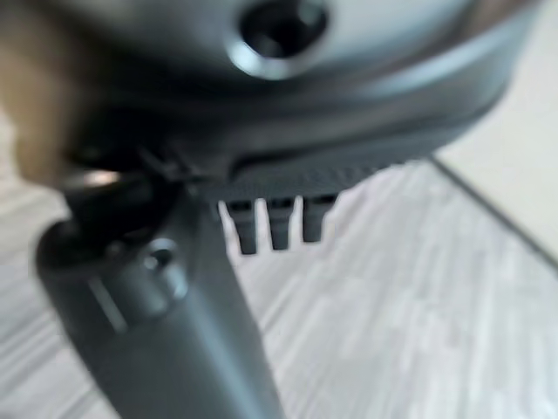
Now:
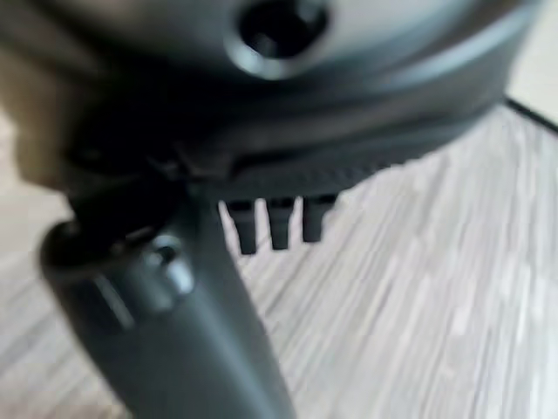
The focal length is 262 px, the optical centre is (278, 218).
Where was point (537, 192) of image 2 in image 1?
[425, 234]
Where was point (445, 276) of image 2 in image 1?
[325, 301]
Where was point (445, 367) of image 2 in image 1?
[304, 394]
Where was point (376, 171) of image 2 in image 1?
on the gripper
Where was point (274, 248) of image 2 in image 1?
on the gripper
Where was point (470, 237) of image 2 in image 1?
[357, 267]
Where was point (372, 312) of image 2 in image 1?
hidden
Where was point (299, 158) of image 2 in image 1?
on the gripper
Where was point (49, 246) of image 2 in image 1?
on the gripper
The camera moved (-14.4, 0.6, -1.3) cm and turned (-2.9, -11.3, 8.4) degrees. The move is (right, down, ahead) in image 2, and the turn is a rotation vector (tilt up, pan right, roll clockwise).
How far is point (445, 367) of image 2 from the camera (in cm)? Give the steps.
Same point in image 1: (304, 394)
Lens distortion: small
Without the rotation = (304, 394) rotated by (2.9, 11.3, -8.4) degrees = (381, 374)
Parallax in x = 381 - 445 = -64 px
Pixels from centre = 381 - 278 = 103 px
Depth = (focal length · move right - pixels from centre · move ahead) / parallax = (262 · (-14.4) - 103 · (-1.3)) / (-64) = (-3772.8 - (-133.9)) / (-64) = -3638.9 / (-64) = 56.9 cm
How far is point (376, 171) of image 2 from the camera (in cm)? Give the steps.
Same point in image 1: it moves with the camera, so can't triangulate
Depth ≈ 6.7 cm
